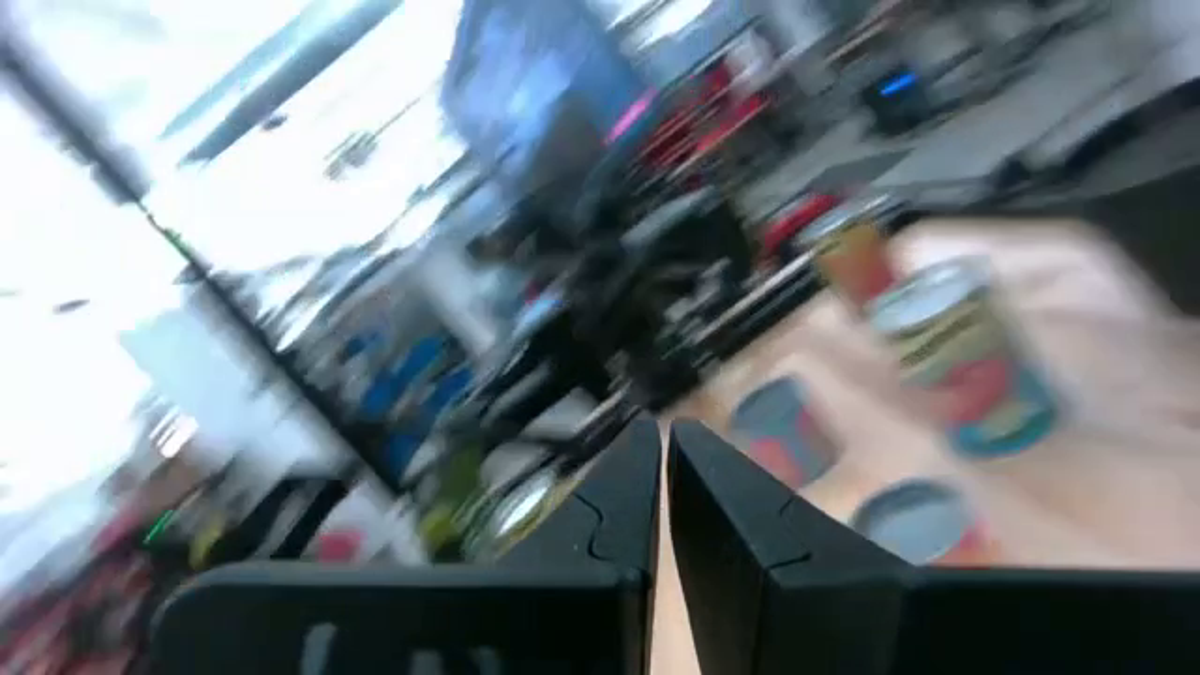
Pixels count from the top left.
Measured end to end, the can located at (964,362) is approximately 11cm.
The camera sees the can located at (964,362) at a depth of 33cm.
